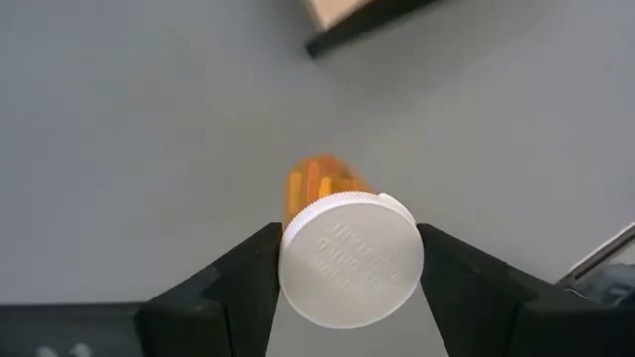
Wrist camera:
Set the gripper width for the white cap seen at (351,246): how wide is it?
0.040 m
